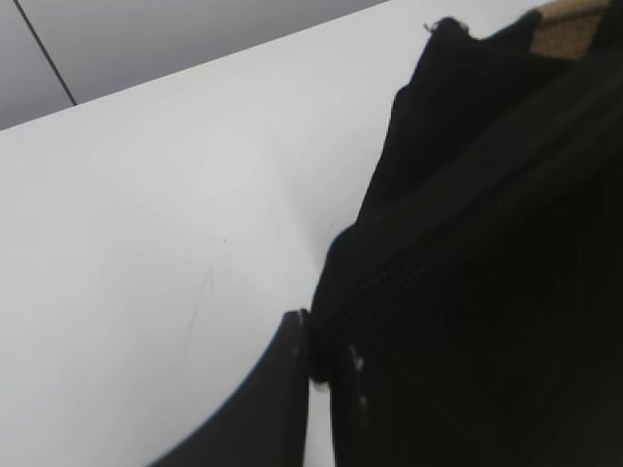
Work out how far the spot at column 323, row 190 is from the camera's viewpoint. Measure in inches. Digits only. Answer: 12.5
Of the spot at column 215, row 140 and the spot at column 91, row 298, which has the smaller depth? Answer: spot at column 91, row 298
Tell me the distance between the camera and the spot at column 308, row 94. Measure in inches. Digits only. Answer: 14.8
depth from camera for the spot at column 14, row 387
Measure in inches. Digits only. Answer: 9.7
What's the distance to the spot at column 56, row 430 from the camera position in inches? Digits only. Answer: 9.1
